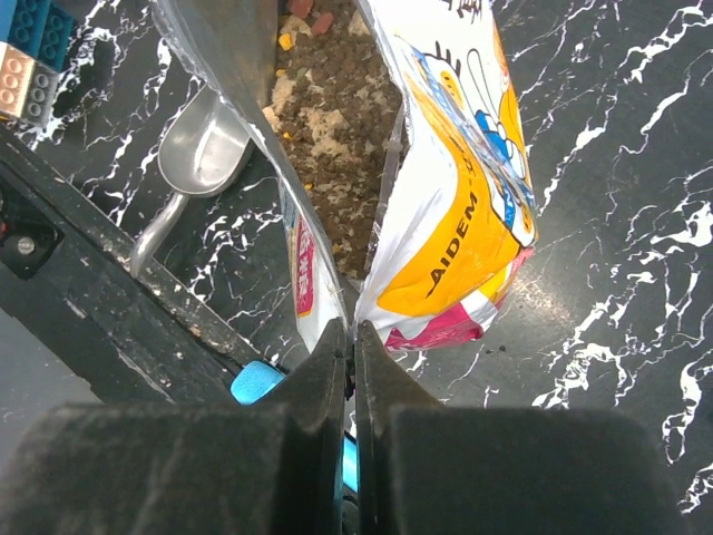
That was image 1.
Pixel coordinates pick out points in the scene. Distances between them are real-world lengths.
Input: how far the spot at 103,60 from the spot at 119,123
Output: 7.4 centimetres.
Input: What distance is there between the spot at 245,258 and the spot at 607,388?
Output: 36.4 centimetres.
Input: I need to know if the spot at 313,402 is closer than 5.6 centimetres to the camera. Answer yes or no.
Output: No.
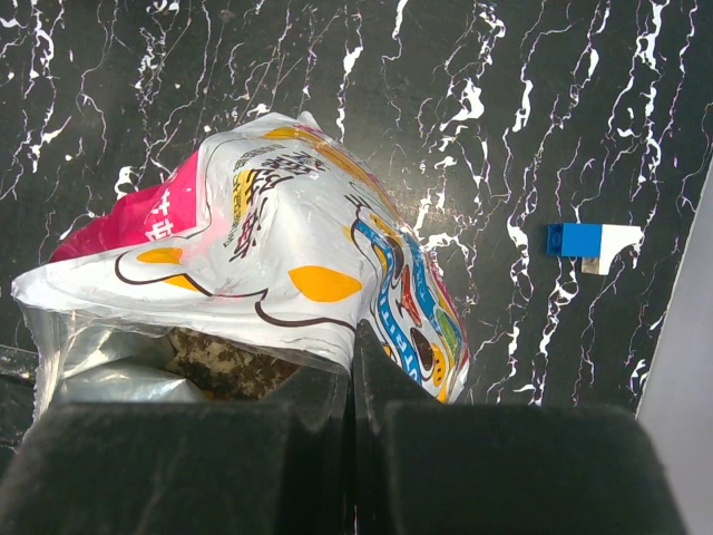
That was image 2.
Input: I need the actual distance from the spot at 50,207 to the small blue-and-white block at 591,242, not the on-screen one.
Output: 52.3 centimetres.
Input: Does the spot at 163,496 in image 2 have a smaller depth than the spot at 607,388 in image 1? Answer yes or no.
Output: Yes.
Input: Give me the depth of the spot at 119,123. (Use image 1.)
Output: 47.0 centimetres.
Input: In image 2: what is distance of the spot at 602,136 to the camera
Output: 44.1 centimetres.
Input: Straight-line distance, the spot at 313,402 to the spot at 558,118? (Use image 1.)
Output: 41.2 centimetres.
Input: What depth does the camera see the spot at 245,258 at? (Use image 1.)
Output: 44.5 centimetres.
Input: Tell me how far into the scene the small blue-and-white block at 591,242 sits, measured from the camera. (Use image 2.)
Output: 41.6 centimetres.
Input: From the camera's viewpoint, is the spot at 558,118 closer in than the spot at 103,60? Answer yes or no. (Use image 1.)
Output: Yes.
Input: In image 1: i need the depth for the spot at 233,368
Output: 44.9 centimetres.
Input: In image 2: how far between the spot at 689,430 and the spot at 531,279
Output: 21.5 centimetres.
